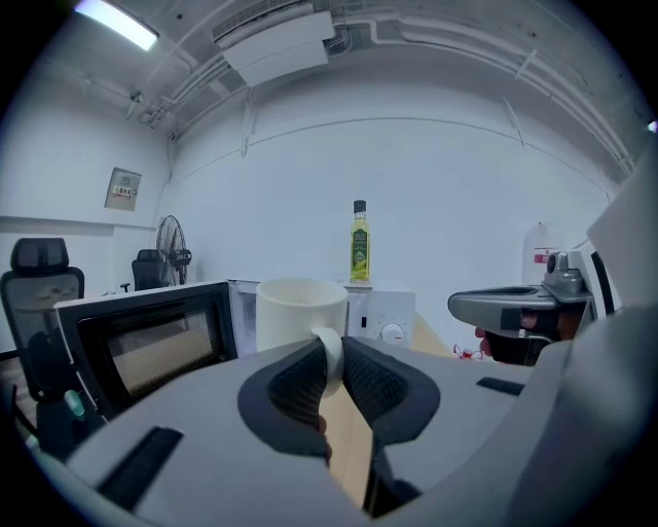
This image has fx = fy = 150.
closest to lens, the cream cup at column 298, row 315 or pixel column 210, row 300 ... cream cup at column 298, row 315
the white microwave at column 390, row 315 z distance from camera (centimetres) ... 26.0
estimated depth of pixel column 442, row 310 (centimetres) ... 86.4
the cream cup at column 298, row 315 to pixel column 329, row 328 dist (centimetres) ... 2.5
camera-to-yellow oil bottle at column 359, row 242 distance (centimetres) ... 38.3
greater camera distance (pixel column 329, row 328, pixel column 240, row 312) ... pixel column 240, row 312
